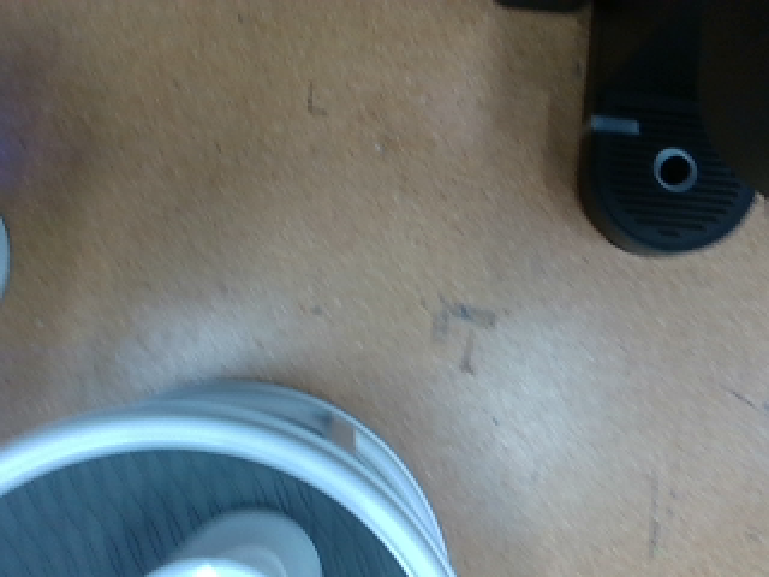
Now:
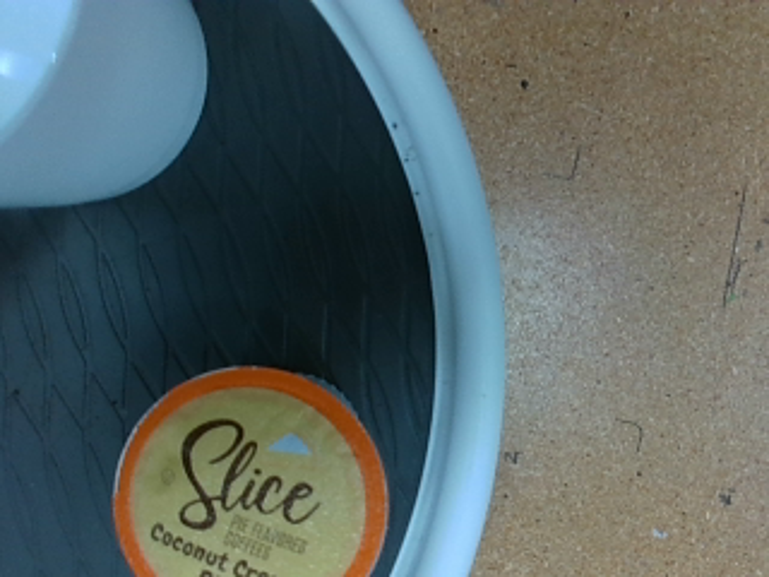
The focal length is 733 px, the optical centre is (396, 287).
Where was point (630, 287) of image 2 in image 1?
[588, 555]
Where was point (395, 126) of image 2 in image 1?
out of view
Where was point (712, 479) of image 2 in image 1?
out of view
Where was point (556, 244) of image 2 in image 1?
[532, 530]
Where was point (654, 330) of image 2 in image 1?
out of view
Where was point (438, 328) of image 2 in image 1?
out of view
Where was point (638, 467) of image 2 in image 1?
out of view
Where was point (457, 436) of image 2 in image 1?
out of view
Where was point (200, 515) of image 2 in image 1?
out of view
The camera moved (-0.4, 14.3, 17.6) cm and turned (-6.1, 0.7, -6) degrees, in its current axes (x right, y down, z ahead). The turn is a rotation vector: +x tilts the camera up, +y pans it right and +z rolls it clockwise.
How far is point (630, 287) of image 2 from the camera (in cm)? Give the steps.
Same point in image 1: (588, 555)
Lens distortion: small
Corrected for the turn = (588, 555) rotated by (6.1, -0.7, 6) degrees = (548, 486)
Shift in y = 486 - 287 = 199 px
Pixels from centre = 486 - 287 = 199 px
Depth = (focal length * move down - pixels from centre * move ahead) / shift = (733 * 14.3 - 199 * 17.6) / 199 = (10481.9 - 3502.4) / 199 = 6979.5 / 199 = 35.1 cm
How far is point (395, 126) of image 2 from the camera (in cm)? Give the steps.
Same point in image 1: out of view, so can't triangulate
Depth by eye ≈ 17.6 cm
